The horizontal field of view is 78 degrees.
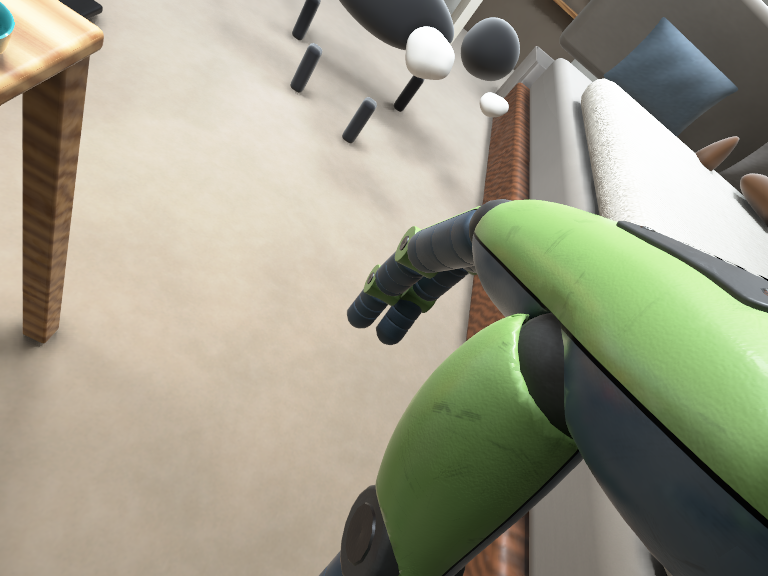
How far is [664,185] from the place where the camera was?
5.789 ft

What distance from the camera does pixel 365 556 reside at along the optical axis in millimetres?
97

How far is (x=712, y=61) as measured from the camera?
2.64m

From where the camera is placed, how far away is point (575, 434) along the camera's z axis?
70 millimetres

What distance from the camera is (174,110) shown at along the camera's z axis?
1.63m

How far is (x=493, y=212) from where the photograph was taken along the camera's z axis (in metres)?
0.12

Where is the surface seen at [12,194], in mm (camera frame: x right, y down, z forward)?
(-935, -235, 1185)

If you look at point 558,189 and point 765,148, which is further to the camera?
point 765,148

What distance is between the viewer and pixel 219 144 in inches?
65.34

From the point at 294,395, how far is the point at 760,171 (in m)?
2.95

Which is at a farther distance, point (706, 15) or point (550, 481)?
point (706, 15)

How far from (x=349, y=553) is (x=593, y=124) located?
2.27 m

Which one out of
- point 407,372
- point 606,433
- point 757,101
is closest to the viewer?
point 606,433

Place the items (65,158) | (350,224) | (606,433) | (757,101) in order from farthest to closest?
1. (757,101)
2. (350,224)
3. (65,158)
4. (606,433)

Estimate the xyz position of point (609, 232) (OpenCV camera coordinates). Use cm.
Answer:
(4.2, -1.0, 8.8)

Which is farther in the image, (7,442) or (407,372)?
(407,372)

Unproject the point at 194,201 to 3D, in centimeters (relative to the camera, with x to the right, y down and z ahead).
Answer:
(-59.3, -27.1, 147.3)

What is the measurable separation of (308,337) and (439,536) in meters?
1.37

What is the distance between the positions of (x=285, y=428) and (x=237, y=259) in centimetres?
53.5

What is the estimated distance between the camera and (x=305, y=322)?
57.44 inches

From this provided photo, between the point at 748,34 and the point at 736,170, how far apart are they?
718 mm

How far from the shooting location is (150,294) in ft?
4.07

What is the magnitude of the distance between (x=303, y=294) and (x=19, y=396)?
2.489ft
